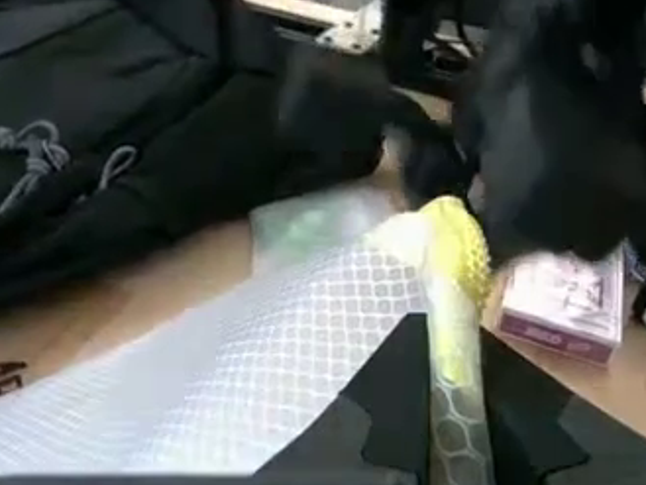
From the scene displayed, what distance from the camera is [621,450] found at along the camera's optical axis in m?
0.059

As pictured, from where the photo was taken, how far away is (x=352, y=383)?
7.7 cm

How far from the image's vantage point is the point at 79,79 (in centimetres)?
43.6

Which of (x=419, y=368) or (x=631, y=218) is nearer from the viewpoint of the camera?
(x=419, y=368)

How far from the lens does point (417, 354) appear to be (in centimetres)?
8.6

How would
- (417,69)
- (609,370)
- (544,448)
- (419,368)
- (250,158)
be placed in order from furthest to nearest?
(417,69) > (250,158) > (609,370) > (419,368) > (544,448)

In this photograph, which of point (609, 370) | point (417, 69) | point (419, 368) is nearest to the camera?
point (419, 368)

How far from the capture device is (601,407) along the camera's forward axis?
12.29 inches

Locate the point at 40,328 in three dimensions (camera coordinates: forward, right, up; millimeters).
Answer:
(326, -138, -42)

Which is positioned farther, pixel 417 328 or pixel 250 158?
pixel 250 158

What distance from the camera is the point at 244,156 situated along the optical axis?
40.2cm

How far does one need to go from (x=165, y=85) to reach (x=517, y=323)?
25.8 centimetres

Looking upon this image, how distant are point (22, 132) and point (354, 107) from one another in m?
0.216

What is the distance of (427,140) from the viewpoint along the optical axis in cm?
24.7

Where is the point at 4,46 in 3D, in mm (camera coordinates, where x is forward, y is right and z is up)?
(454, -218, 136)

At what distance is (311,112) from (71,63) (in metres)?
0.288

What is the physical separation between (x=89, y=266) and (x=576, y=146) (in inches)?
9.98

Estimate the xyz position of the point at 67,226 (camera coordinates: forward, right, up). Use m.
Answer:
(0.334, -0.128, 0.008)

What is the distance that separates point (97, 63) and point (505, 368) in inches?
17.28

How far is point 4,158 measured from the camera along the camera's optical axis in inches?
14.08

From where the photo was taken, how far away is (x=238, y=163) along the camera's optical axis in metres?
0.398

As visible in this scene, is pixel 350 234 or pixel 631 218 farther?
pixel 350 234

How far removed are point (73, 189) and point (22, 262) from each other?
0.049 metres
